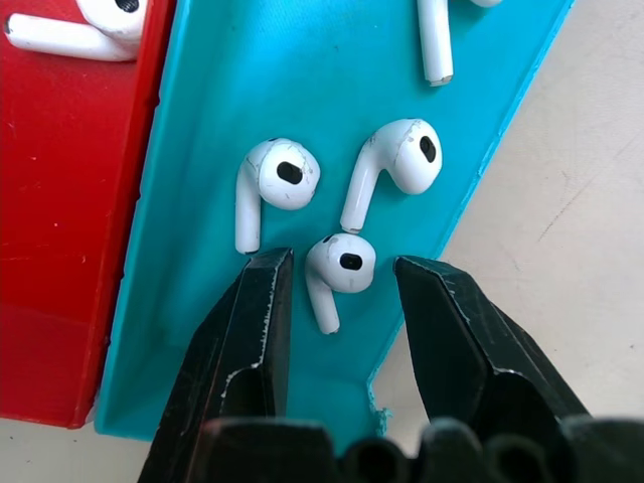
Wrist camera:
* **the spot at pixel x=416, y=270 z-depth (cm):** 8.8
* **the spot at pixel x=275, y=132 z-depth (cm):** 9.2
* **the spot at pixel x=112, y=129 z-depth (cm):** 8.9
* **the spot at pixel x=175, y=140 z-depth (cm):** 7.3
